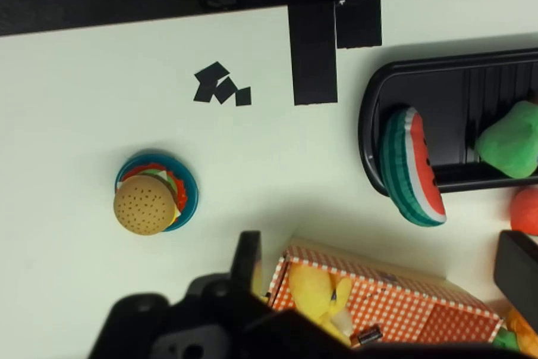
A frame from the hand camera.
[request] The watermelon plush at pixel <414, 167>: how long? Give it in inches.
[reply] 5in
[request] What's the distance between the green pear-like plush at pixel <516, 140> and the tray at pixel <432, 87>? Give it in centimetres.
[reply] 11cm
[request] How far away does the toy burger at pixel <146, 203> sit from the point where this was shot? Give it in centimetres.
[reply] 47cm
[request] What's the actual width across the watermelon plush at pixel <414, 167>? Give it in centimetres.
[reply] 5cm
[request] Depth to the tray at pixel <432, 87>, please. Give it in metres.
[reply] 0.49m
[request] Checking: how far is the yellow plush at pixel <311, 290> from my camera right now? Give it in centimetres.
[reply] 51cm
